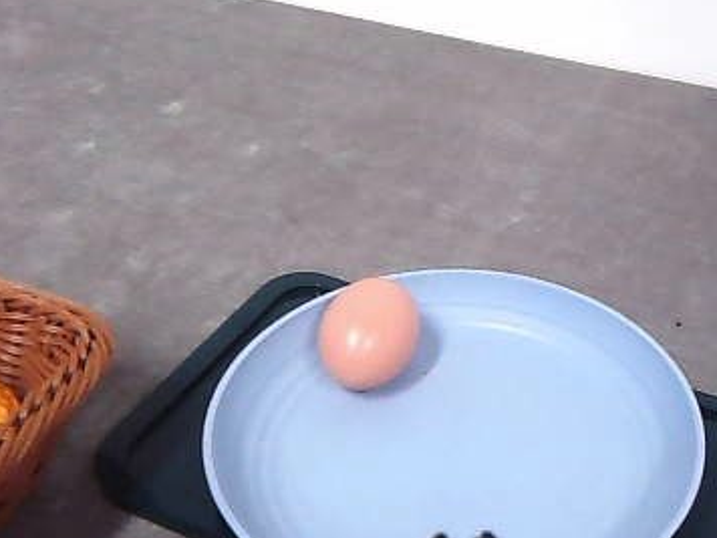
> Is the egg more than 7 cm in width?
no
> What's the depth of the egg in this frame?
about 39.2 cm
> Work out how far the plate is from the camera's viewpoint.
about 39.8 cm
